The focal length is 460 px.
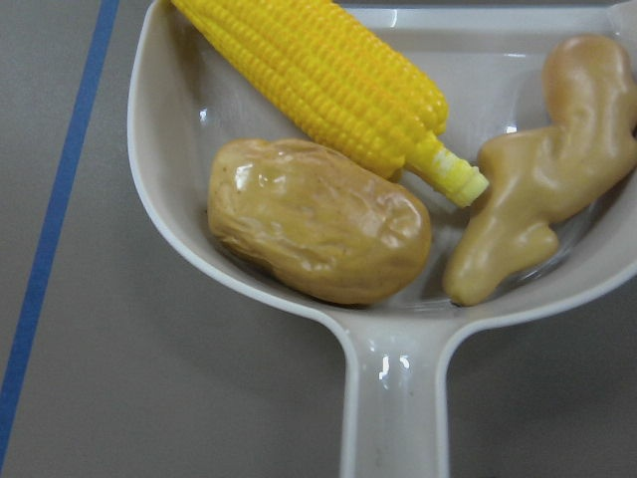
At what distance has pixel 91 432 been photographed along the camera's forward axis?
0.209 meters

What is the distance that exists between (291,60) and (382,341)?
0.412ft

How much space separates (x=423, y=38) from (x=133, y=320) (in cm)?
19.9

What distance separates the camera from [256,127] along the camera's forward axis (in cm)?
23.1

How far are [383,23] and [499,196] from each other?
0.110 meters

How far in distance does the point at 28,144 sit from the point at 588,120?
0.270 metres

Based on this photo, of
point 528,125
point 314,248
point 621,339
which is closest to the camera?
point 314,248

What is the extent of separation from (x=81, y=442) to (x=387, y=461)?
141mm

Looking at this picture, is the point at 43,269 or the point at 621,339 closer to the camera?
the point at 621,339

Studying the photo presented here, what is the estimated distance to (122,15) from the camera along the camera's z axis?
0.830ft

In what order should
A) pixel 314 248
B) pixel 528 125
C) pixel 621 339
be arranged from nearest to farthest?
pixel 314 248
pixel 621 339
pixel 528 125

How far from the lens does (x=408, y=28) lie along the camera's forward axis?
0.773 feet

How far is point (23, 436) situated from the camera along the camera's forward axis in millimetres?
211

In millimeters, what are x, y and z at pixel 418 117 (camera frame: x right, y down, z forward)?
(41, -52, 193)

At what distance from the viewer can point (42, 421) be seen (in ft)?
0.694

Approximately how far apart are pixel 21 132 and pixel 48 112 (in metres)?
0.018

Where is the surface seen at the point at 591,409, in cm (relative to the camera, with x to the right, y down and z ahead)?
(11.5, 7.1, 19.5)

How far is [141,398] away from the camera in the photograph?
0.689 feet

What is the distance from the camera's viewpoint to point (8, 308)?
0.224 meters

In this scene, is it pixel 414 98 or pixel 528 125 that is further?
pixel 528 125

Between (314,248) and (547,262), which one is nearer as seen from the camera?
(314,248)

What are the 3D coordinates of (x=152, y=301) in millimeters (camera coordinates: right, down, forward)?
(-79, 28, 219)

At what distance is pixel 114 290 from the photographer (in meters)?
0.222
